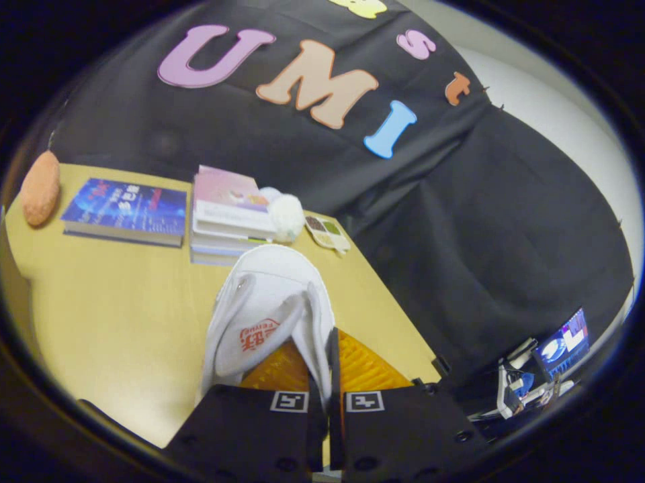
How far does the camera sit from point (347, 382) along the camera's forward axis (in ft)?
0.250

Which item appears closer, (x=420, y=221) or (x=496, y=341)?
(x=496, y=341)

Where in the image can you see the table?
(115,315)

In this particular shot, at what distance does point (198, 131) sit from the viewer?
531 millimetres

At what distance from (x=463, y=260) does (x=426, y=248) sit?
0.670ft

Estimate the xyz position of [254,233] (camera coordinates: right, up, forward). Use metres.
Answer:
(-0.136, 0.018, 0.427)

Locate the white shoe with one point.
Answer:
(269, 315)

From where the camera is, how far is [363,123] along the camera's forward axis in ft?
2.440

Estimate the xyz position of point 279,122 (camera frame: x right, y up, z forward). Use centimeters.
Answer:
(-14.4, 45.9, 63.0)

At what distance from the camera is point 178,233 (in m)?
0.350

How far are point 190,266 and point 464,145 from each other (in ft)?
4.331

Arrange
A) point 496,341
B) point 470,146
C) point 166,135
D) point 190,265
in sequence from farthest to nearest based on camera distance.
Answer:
point 470,146, point 496,341, point 166,135, point 190,265

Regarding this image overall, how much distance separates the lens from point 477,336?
725mm

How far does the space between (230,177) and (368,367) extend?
0.579 meters

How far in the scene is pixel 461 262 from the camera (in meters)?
0.865

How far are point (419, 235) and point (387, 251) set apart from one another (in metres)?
0.210

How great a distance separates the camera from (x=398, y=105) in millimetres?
721

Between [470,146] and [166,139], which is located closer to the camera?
[166,139]

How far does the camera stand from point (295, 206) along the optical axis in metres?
0.548
